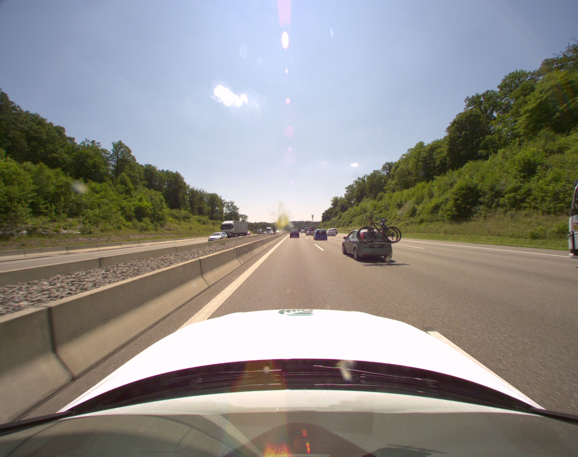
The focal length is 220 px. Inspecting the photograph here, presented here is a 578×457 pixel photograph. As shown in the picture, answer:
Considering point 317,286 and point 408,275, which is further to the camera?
point 408,275

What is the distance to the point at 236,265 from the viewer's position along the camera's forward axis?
8.66m

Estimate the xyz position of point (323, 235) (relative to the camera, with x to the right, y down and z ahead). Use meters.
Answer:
(3.87, 1.07, 27.53)

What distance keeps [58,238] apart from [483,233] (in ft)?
164

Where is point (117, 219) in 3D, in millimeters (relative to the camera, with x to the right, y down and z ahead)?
(-32049, -1394, 39512)

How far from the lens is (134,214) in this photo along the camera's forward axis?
151 ft

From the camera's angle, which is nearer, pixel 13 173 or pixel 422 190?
pixel 13 173

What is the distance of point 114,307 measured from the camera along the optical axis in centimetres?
295

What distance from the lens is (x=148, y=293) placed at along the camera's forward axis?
369cm

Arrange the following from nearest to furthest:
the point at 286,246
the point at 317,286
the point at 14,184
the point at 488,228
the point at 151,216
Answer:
the point at 317,286 < the point at 286,246 < the point at 488,228 < the point at 14,184 < the point at 151,216

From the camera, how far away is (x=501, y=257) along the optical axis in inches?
404

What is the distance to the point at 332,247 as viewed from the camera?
17.3m

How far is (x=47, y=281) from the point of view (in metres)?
4.13

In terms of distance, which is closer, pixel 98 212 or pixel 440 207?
pixel 440 207

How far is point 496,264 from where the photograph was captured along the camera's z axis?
27.6ft

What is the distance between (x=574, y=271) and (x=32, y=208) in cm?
4865

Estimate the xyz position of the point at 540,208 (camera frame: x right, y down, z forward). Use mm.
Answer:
(22549, -1680, 19682)

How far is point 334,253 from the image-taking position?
13022mm

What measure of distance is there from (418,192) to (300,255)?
4131 centimetres

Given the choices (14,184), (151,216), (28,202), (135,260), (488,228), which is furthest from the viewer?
(151,216)

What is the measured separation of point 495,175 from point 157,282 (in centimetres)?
3553

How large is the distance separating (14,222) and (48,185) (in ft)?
25.8

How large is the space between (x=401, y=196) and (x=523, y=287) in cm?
5303
